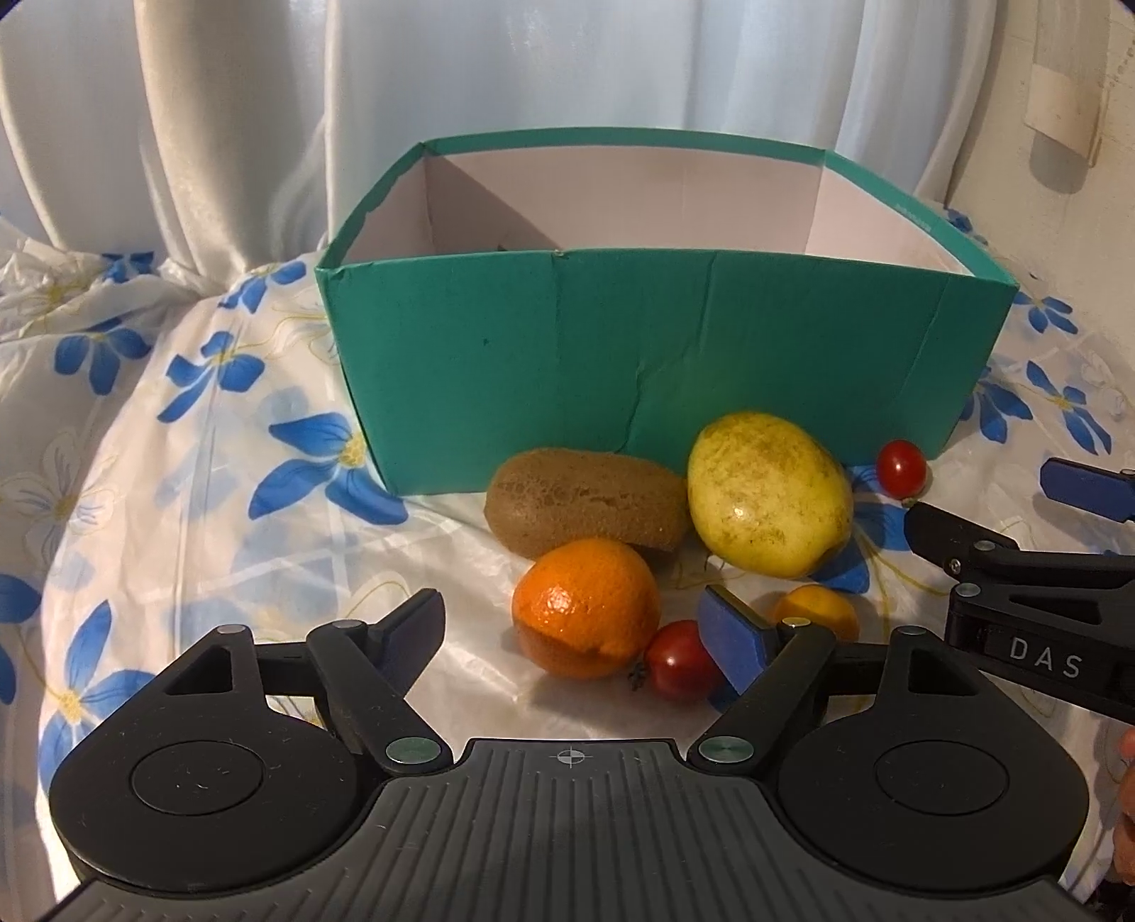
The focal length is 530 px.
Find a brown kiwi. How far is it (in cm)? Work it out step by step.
Pixel: (550, 497)
Opposite edges: (485, 507), (686, 494)
Size in pixels = sqrt((686 - 485)^2 + (507 - 494)^2) = 201 px
True size ≈ 7.2 cm
Depth = focal length * true size / size in pixels = 530 * 7.2 / 201 = 19.0 cm
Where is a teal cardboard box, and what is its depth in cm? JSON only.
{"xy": [604, 289], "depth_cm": 15.6}
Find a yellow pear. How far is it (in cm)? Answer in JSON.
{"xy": [770, 497], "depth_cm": 16.2}
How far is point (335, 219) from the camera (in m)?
0.369
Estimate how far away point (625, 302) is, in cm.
16.0
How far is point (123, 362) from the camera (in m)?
0.298
